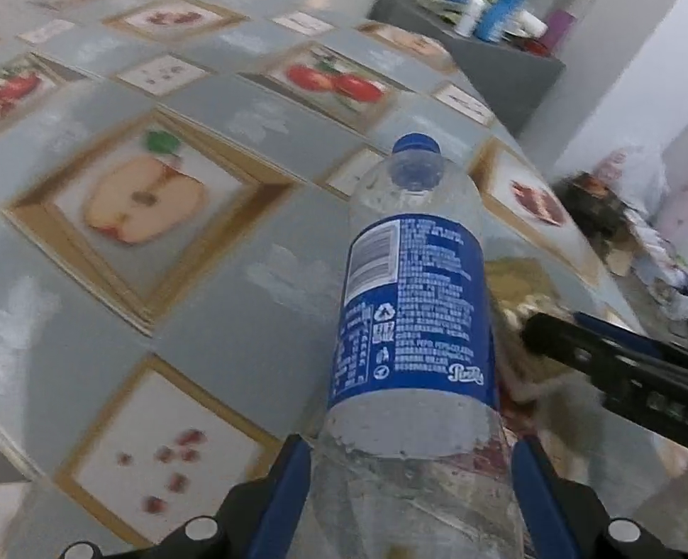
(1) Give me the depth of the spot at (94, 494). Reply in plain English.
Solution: About 121 mm from the camera.
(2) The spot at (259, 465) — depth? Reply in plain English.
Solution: Maybe 146 mm.
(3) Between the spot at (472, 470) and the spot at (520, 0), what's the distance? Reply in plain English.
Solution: That's roughly 1096 mm.
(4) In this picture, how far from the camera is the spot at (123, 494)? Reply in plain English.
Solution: Approximately 124 mm.
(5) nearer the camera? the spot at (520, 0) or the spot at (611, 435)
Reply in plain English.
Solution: That would be the spot at (611, 435).
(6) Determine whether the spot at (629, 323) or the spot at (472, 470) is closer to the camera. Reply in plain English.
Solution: The nearer one is the spot at (472, 470).
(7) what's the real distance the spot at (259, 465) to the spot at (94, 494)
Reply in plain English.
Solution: Looks like 63 mm.
